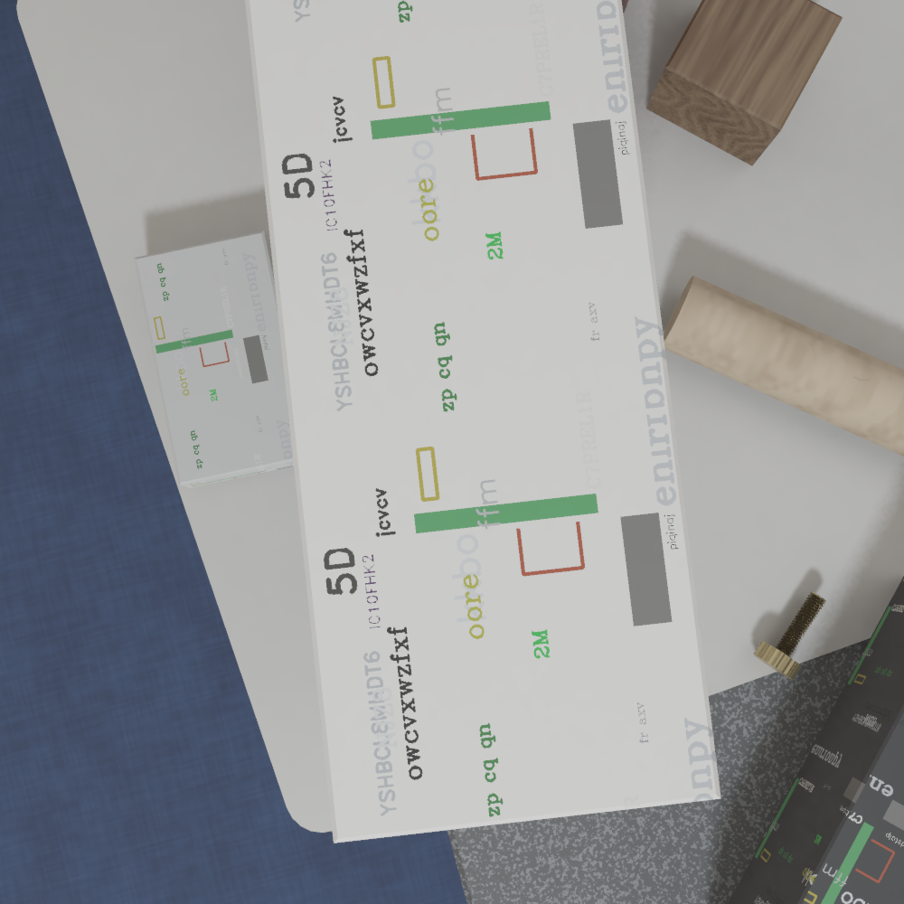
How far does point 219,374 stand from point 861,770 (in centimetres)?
22.2

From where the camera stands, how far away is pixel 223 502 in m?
0.426

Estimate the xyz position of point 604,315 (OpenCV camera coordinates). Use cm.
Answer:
(2.4, -2.1, 20.7)

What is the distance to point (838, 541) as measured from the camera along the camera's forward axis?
42.5 centimetres

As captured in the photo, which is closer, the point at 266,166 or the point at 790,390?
the point at 266,166

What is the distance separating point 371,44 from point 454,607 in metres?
0.090

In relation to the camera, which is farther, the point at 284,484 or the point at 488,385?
the point at 284,484

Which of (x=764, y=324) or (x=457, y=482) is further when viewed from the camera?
(x=764, y=324)

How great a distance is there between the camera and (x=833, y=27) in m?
0.396

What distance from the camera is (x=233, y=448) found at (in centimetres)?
40.7

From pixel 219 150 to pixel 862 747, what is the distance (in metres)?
0.273

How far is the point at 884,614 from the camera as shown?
0.421m

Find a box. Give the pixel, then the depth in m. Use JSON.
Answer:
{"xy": [478, 413], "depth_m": 0.206}

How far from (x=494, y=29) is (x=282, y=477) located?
237mm

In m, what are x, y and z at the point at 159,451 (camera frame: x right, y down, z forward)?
(-0.280, 0.000, 1.263)

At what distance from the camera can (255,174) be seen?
43.3 centimetres

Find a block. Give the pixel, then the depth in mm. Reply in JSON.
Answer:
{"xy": [742, 70], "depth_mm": 395}

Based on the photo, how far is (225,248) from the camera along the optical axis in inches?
16.17

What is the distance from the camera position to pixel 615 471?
206 mm
